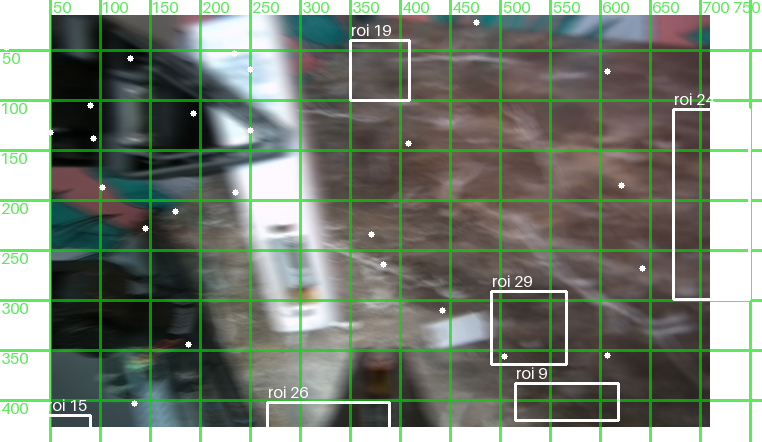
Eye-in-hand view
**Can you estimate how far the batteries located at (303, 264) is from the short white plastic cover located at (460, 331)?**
186 millimetres

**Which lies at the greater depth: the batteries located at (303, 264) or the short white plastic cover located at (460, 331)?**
the short white plastic cover

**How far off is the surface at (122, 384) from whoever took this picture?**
333 millimetres

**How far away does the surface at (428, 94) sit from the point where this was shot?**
427 millimetres

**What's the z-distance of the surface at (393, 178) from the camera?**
366 millimetres

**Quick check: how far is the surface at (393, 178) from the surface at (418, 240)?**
110 millimetres

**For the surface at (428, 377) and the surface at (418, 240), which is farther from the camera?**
the surface at (418, 240)

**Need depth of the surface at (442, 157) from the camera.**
357 millimetres

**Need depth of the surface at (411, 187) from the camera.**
349 millimetres

